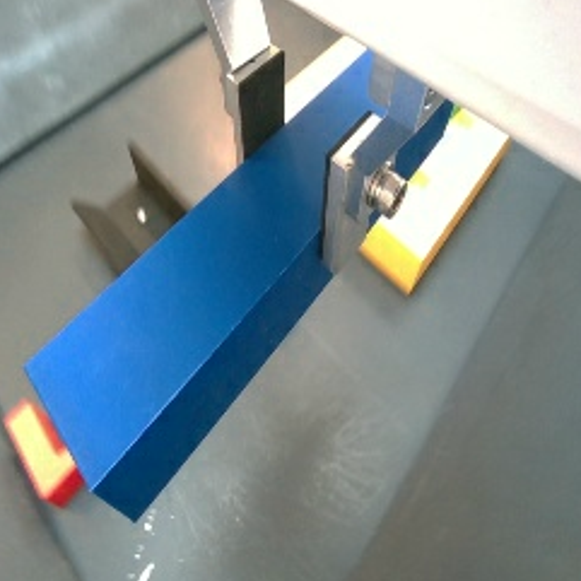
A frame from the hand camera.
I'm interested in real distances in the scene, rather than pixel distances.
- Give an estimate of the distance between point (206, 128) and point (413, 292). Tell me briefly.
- 318 millimeters
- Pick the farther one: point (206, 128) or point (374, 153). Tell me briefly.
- That would be point (206, 128).
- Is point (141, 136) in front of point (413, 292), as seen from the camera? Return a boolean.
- false
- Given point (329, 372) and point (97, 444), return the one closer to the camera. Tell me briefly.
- Point (97, 444), I think.
